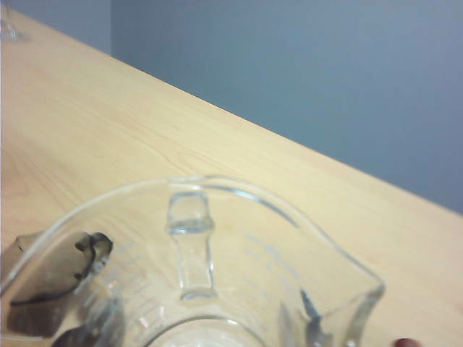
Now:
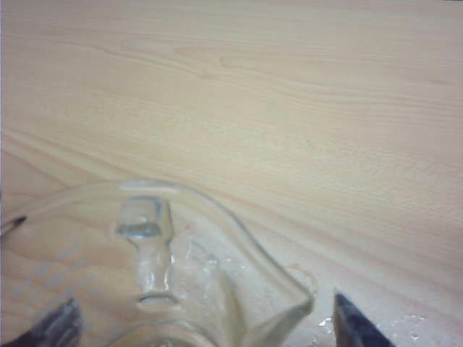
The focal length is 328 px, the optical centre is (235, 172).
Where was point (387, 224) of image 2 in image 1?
out of view
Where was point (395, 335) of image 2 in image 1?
out of view
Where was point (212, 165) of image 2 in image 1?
[221, 282]
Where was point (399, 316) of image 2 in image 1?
out of view
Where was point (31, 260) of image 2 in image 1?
[114, 316]
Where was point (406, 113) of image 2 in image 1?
[342, 280]
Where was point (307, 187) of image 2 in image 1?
[272, 315]
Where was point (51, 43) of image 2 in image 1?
[127, 138]
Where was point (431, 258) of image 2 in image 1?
out of view
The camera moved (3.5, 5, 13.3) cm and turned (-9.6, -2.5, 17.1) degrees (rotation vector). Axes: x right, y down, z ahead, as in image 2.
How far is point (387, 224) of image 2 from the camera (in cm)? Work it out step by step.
Same point in image 1: out of view, so can't triangulate
Depth ≈ 14.1 cm
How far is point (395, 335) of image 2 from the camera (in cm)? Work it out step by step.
Same point in image 1: out of view, so can't triangulate
Depth ≈ 10.8 cm
